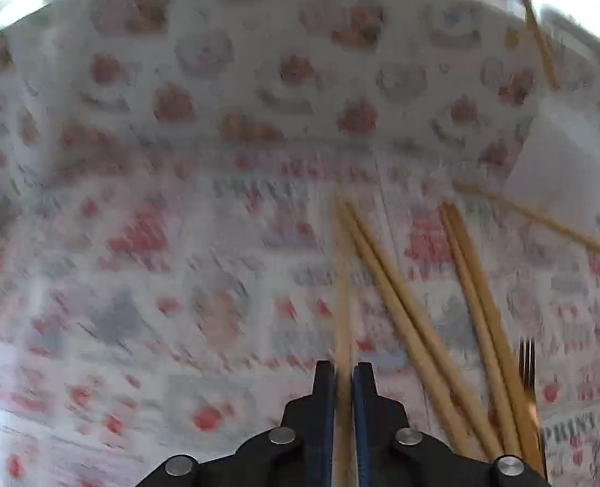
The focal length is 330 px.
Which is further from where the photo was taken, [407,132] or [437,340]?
[407,132]

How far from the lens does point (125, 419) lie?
4.48 inches

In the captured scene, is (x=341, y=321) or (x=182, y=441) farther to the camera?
(x=341, y=321)

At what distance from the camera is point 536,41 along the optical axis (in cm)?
16.2

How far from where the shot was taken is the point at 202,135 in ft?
0.752

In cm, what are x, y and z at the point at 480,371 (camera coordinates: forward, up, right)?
(13.7, -6.2, 8.9)

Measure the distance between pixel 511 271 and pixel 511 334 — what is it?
4.9 cm

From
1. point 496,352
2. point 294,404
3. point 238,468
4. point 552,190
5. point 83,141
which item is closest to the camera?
point 238,468

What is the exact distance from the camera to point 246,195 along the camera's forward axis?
0.674ft

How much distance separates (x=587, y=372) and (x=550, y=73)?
22.3cm

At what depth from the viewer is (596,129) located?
0.428ft

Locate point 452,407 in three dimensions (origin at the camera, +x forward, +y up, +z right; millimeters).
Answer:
(122, -71, 66)

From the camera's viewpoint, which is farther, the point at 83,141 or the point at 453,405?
the point at 83,141

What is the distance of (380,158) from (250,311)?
15.6 centimetres

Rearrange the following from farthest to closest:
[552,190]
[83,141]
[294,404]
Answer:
[83,141]
[552,190]
[294,404]

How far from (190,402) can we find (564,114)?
0.257 metres

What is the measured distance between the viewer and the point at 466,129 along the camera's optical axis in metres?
0.234

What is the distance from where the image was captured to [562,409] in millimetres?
121

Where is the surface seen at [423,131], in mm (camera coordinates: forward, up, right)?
(237, 91, 93)

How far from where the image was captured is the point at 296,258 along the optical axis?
0.176m

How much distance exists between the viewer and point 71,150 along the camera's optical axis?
0.211 metres

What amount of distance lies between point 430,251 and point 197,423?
6.13 inches

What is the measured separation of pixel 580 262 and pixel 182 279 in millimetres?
286
